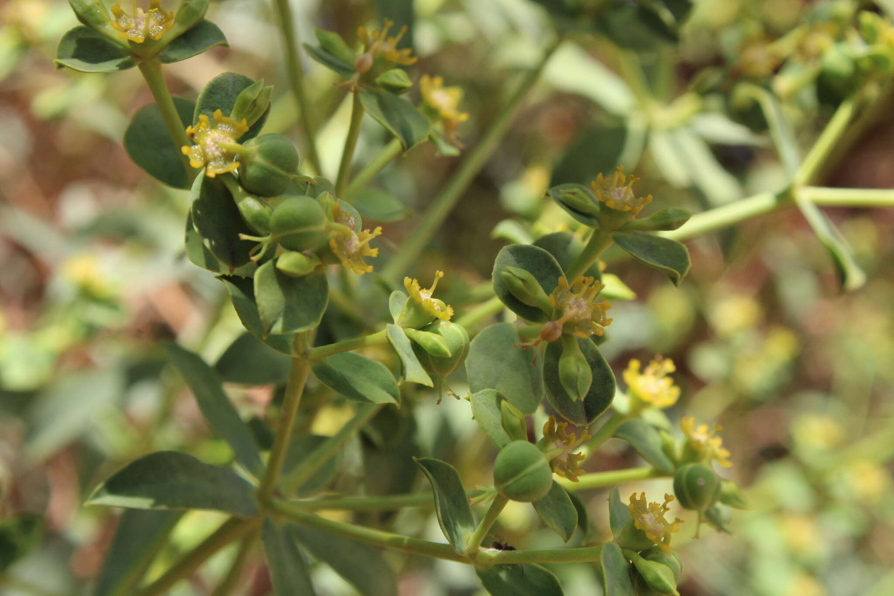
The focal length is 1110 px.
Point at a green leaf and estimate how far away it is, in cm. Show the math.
Position in the image: (175, 485)
Edge pixels: (97, 487), (254, 490)
Apparent span = sqrt((254 - 97)^2 + (490 - 487)^2) = 157 px
True span: about 1.4 cm
Distance from the camera = focal length * true span / apparent span = 1110 * 1.4 / 157 = 9.9 cm
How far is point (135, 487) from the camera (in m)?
0.098
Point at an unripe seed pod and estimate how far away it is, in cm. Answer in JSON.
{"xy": [522, 472], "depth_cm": 8.8}
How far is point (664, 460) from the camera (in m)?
0.110
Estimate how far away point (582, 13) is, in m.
0.138
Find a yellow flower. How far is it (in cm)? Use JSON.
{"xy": [352, 243], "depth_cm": 8.7}
